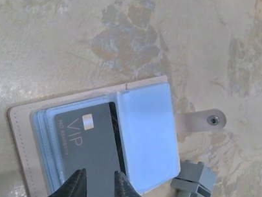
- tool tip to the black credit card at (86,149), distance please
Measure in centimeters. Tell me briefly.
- About 4.4 cm.
